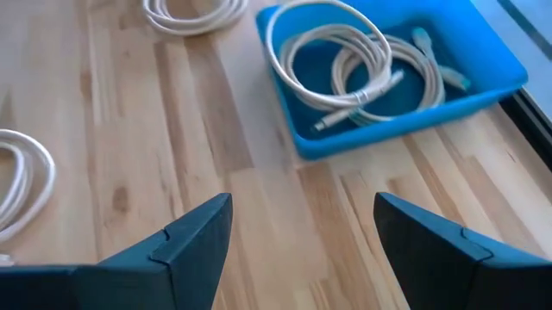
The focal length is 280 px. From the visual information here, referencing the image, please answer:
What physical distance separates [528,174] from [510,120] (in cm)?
7.0

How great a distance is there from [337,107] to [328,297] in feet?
0.63

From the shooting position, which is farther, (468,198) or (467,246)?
(468,198)

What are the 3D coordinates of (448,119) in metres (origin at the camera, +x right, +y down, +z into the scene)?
(0.193, -0.042, 0.322)

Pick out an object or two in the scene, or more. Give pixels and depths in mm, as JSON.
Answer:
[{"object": "blue bin", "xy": [482, 59], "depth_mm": 329}]

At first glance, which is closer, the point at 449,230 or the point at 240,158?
the point at 449,230

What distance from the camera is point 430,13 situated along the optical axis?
0.39 meters

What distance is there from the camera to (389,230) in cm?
9.4

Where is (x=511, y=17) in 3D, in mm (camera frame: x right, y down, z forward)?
(342, -204, 411)

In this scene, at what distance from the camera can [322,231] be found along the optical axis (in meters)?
0.30

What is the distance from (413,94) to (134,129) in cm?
35.6

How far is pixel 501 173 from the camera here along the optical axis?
1.042 feet

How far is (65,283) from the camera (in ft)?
0.11

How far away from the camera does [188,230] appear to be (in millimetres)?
73

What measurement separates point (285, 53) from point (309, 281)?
0.835 feet

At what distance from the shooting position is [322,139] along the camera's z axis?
1.099ft

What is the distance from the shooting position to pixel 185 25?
400 millimetres
